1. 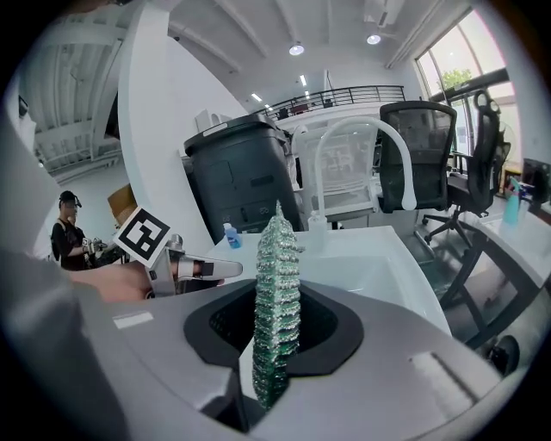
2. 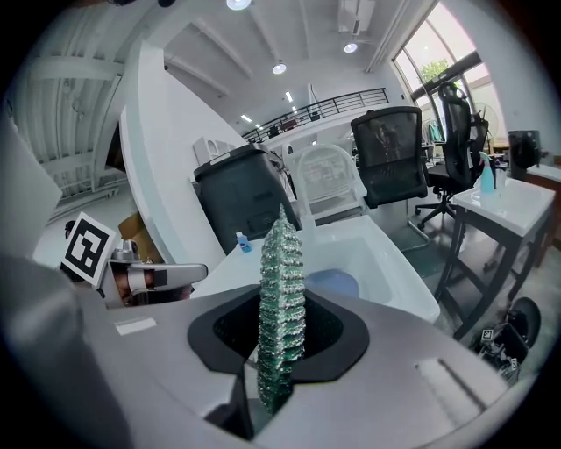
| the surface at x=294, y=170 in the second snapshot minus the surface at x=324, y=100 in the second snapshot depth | -337.8 cm. |
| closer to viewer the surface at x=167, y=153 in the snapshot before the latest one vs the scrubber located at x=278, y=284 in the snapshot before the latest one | The scrubber located at x=278, y=284 in the snapshot before the latest one. |
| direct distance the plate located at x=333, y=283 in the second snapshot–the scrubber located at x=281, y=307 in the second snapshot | 47.7 cm. |
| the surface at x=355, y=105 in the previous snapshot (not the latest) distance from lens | 354.8 cm. |
